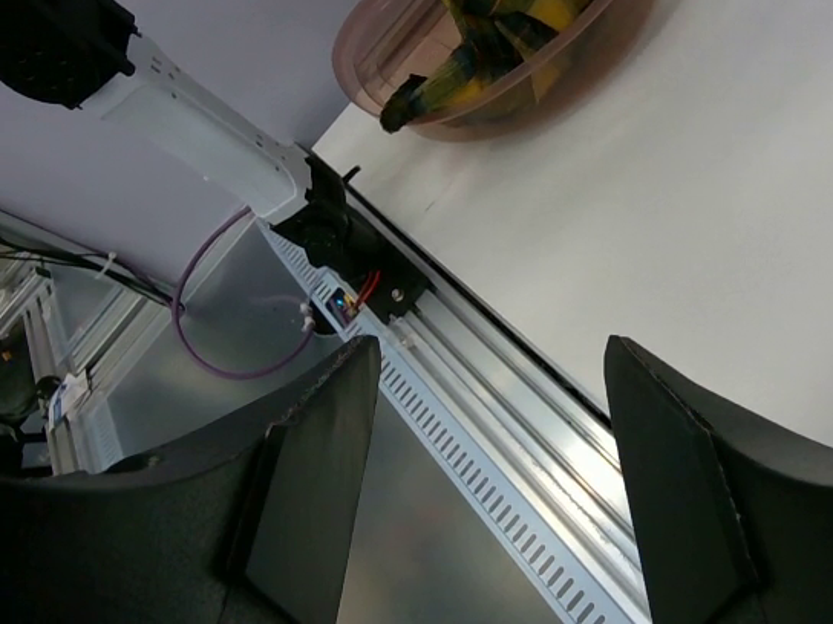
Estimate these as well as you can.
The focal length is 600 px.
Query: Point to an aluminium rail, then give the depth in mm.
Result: [506, 380], 559mm
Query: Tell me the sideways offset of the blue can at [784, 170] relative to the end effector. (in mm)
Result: Not in view
